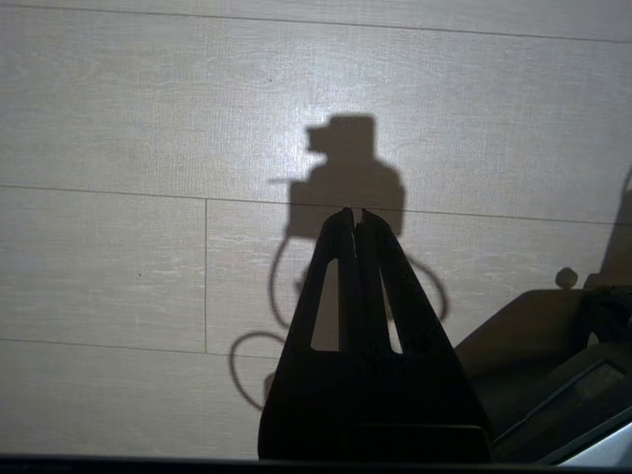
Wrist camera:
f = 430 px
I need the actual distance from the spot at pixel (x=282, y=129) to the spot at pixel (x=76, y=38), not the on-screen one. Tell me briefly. It comes to 24.7 cm.
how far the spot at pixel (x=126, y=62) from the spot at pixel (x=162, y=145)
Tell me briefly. About 9.7 cm apart.
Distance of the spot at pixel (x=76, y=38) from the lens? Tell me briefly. About 46.7 cm.
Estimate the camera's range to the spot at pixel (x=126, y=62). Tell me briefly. Somewhere near 47.1 cm.
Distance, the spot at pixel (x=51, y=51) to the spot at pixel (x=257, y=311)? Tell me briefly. Roughly 37.7 cm in a straight line.
